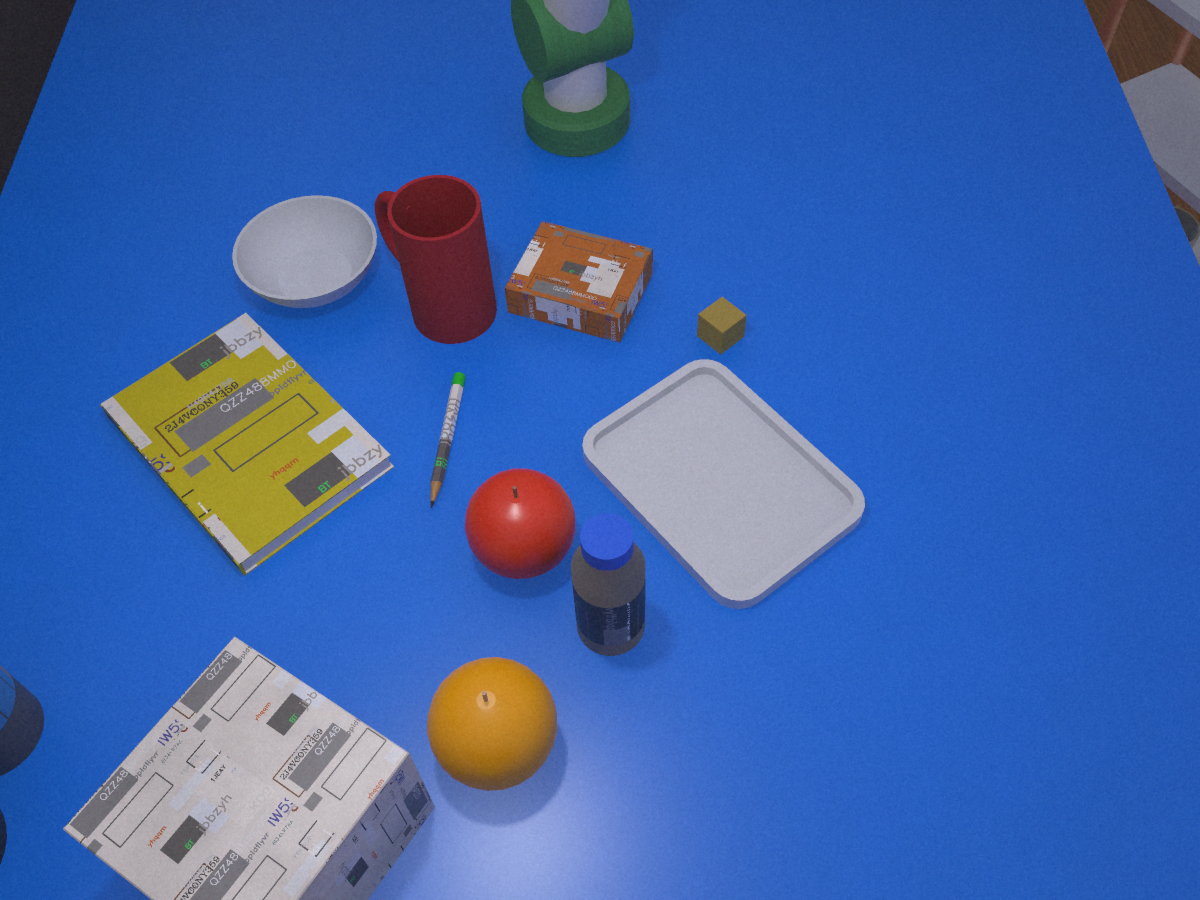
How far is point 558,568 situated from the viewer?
0.760 m

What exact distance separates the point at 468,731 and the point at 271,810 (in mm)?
110

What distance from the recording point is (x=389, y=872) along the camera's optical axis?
652 millimetres

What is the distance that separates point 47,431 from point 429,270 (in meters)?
0.306

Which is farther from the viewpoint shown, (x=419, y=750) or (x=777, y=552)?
(x=777, y=552)

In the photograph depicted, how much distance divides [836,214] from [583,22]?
253 millimetres

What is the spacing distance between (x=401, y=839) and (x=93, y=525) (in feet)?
1.060

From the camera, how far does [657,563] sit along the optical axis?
760 millimetres

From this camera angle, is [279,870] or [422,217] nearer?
[279,870]

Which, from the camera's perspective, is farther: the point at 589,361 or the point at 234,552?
the point at 589,361

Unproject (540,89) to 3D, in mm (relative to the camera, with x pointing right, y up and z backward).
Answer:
(-51, 309, -984)

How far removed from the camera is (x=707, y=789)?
26.53 inches

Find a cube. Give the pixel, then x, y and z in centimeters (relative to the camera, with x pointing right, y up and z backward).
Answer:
(721, 325), at (8.9, 9.1, -84.2)

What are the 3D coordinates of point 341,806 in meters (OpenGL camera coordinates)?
(-0.131, -0.181, -0.581)

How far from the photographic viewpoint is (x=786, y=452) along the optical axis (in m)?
0.803

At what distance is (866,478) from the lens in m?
0.793

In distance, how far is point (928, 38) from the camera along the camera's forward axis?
41.90 inches

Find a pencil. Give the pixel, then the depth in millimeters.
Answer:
[446, 435], 813 millimeters

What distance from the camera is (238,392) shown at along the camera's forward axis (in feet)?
2.729
